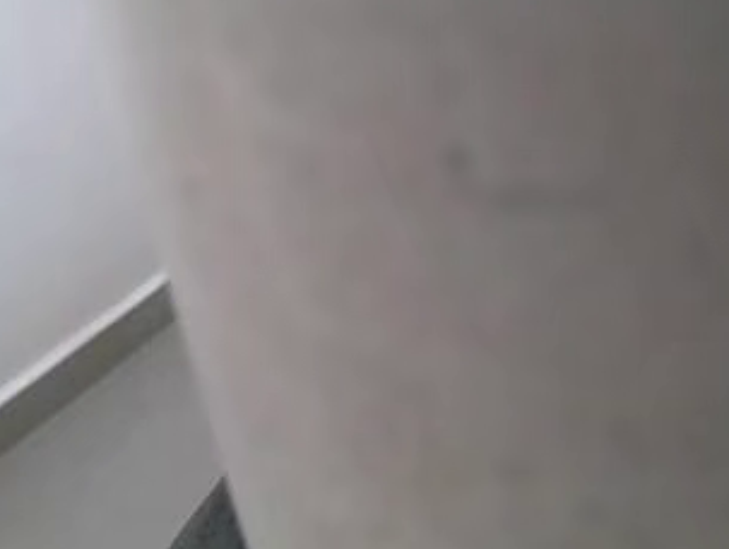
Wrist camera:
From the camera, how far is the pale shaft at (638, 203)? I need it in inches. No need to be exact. Approximately 2 inches.
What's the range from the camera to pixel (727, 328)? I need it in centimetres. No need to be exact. Approximately 5 centimetres.
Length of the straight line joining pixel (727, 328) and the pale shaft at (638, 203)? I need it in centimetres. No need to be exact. Approximately 1 centimetre.
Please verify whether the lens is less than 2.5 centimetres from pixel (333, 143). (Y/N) N.
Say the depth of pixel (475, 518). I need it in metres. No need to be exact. Approximately 0.06 metres.
